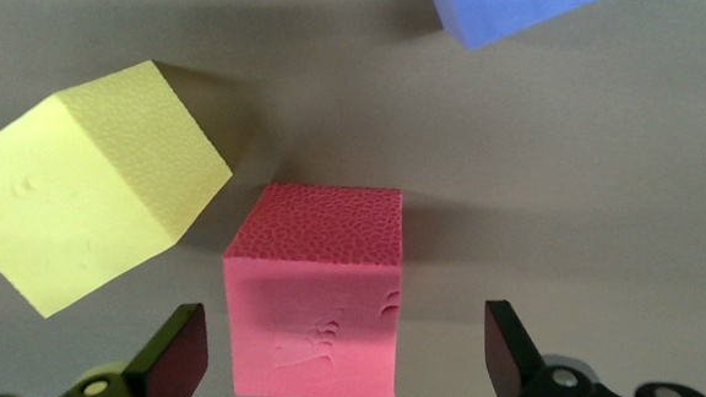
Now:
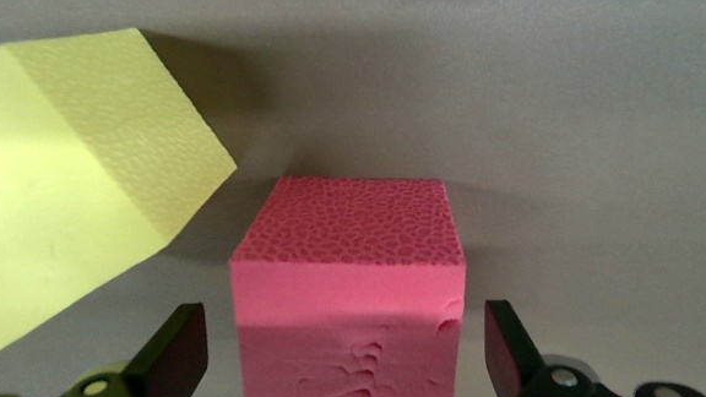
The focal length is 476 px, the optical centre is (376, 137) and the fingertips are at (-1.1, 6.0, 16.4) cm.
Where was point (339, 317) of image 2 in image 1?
[306, 301]
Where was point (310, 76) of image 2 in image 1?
[293, 102]
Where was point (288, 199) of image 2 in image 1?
[272, 204]
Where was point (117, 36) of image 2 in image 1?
[135, 70]
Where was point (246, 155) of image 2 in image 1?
[240, 164]
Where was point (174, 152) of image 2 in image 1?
[181, 167]
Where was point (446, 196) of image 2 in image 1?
[401, 205]
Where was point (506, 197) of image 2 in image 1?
[455, 205]
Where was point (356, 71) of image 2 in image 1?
[330, 100]
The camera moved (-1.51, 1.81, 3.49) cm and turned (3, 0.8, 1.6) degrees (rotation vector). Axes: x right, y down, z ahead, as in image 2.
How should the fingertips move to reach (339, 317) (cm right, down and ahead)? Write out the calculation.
Match in image 1: (306, 301)
Lens distortion: small
Corrected for the turn = (306, 301) rotated by (-3, -0.8, -1.6) degrees = (303, 332)
Parallax in x = 303 - 339 = -36 px
Pixels from centre = 303 - 376 = -73 px
Depth = (focal length * move right - pixels from centre * move ahead) / parallax = (476 * (-1.51) - (-73) * 3.49) / (-36) = (-718.76 - (-254.77)) / (-36) = -463.99 / (-36) = 12.9 cm
Right of the camera = (x - centre x) * depth / focal length = (339 - 376) * 12.9 / 476 = -1.0 cm
Down from the camera = (y - centre y) * depth / focal length = (317 - 137) * 12.9 / 476 = 4.9 cm
From the fingertips = (right, down, depth) - fingertips = (-1.0, 4.9, 12.9) - (-1.1, 6.0, 16.4) = (0.1, -1.1, -3.5) cm
Is that point where the fingertips would close? maybe
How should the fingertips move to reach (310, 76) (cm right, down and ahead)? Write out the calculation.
Match in image 1: (293, 102)
Lens distortion: small
Corrected for the turn = (293, 102) rotated by (-3, -0.8, -1.6) degrees = (286, 129)
Parallax in y = 129 - 76 = 53 px
Pixels from centre = 129 - 137 = -8 px
Depth = (focal length * move down - pixels from centre * move ahead) / parallax = (476 * 1.81 - (-8) * 3.49) / 53 = (861.56 - (-27.92)) / 53 = 889.48 / 53 = 16.8 cm
Right of the camera = (x - centre x) * depth / focal length = (310 - 376) * 16.8 / 476 = -2.3 cm
Down from the camera = (y - centre y) * depth / focal length = (76 - 137) * 16.8 / 476 = -2.2 cm
From the fingertips = (right, down, depth) - fingertips = (-2.3, -2.2, 16.8) - (-1.1, 6.0, 16.4) = (-1.2, -8.2, 0.4) cm
Is that point where the fingertips would close? no
